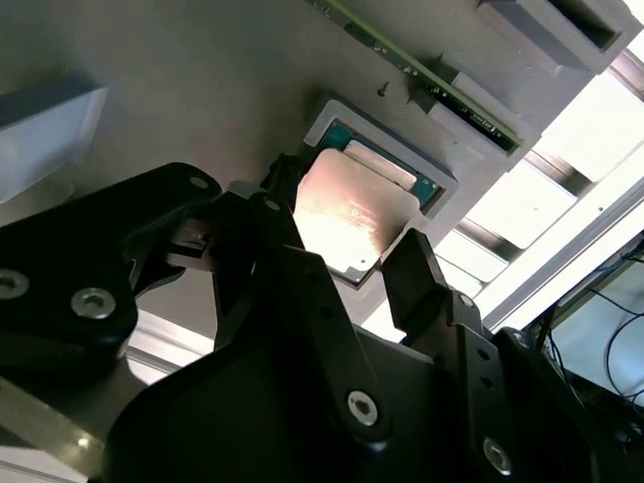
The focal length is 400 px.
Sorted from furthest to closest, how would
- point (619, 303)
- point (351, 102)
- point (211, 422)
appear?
1. point (619, 303)
2. point (351, 102)
3. point (211, 422)

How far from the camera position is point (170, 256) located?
10.3 cm

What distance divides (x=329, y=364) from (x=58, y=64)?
14.1 centimetres

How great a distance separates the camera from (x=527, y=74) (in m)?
0.14

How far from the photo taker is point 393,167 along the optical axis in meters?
0.14

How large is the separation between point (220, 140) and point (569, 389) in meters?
0.13

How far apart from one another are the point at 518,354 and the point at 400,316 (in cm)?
4.0

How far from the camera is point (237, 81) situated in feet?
0.46

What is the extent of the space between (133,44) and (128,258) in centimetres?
8.9

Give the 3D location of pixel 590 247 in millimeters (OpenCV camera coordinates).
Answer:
(123, 4, 181)

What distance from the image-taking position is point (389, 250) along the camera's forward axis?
0.528 ft

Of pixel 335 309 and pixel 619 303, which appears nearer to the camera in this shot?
pixel 335 309

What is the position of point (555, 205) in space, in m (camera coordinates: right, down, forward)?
(0.102, -0.014, 0.171)

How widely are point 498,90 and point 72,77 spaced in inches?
5.88

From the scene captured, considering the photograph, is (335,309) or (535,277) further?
(535,277)

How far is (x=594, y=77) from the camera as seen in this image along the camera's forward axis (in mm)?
143

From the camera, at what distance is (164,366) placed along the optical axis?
22.7 centimetres

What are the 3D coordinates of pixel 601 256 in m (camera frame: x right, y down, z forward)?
(0.131, 0.008, 0.183)

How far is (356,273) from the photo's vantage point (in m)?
0.17

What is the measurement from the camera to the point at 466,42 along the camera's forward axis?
131 millimetres

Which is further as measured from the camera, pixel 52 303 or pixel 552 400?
pixel 552 400

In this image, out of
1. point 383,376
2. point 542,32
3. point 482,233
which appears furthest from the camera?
point 482,233

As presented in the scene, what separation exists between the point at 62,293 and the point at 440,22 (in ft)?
0.42
